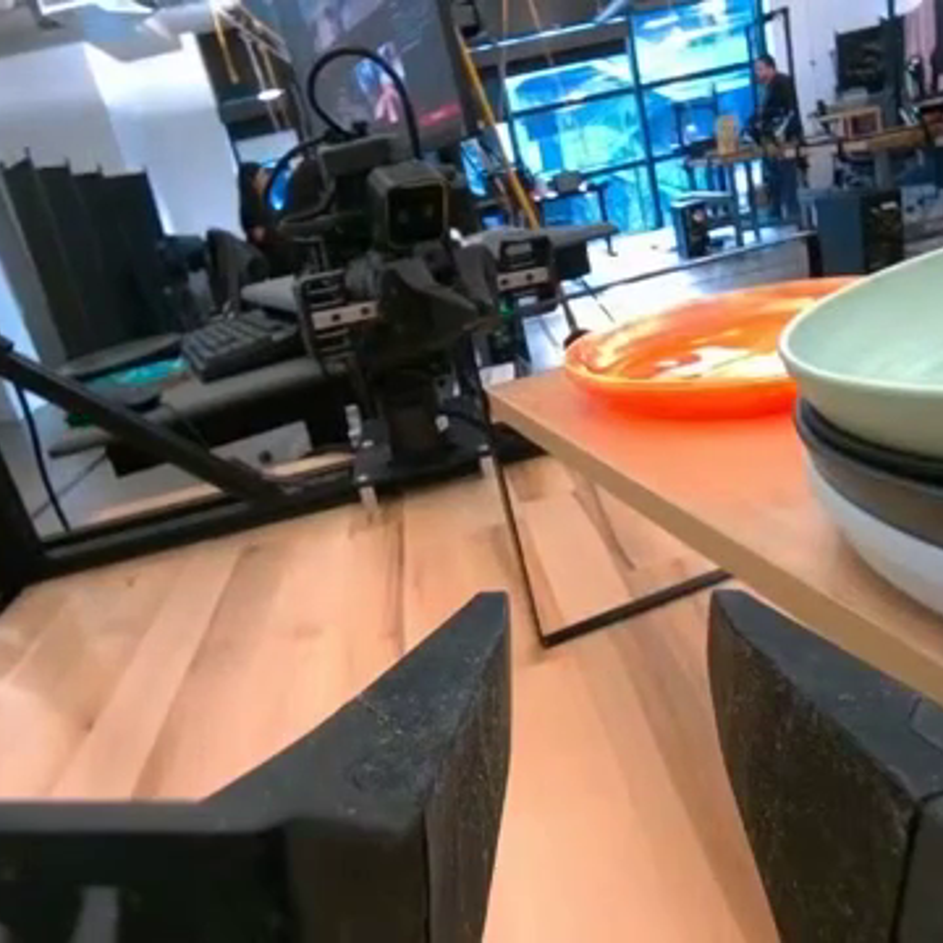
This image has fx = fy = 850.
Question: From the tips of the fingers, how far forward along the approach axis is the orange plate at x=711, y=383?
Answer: 19.6 centimeters

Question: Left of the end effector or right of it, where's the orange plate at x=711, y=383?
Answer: Right

